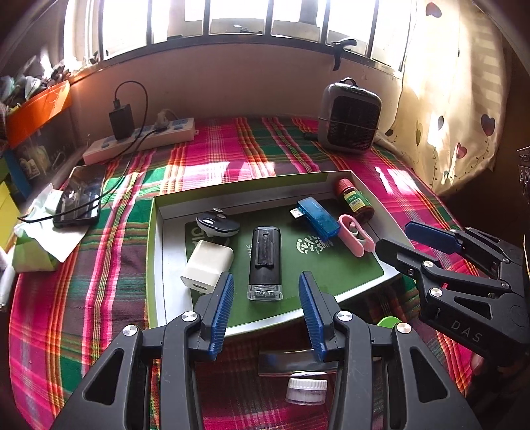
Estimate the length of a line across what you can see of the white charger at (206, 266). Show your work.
Actual size ≈ 4.3 cm
Endpoints: (195, 290), (218, 244)
Apparent size = √((218 - 195)² + (290 - 244)²) = 51 px
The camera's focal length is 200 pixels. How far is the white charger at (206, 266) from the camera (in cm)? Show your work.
Depth = focal length × actual size / apparent size = 200 × 4.3 / 51 = 16.9 cm
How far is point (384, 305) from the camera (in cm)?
16.4
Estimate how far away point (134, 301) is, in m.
0.148
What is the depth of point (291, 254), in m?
0.197
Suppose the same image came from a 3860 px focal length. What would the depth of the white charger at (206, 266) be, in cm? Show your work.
Depth = focal length × actual size / apparent size = 3860 × 4.3 / 51 = 325.5 cm
